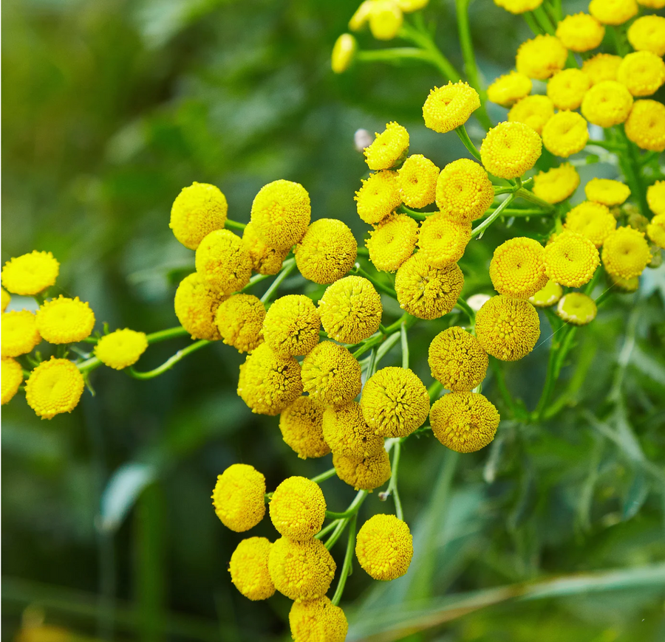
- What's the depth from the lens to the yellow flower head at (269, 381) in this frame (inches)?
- 5.8 in
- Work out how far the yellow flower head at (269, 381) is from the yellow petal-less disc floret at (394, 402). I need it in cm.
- 2.0 cm
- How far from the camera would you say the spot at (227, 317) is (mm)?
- 153 mm
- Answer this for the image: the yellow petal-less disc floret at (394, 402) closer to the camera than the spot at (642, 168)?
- yes
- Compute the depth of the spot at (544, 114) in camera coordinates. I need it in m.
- 0.159 m
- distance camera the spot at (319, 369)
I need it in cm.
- 14.2 cm
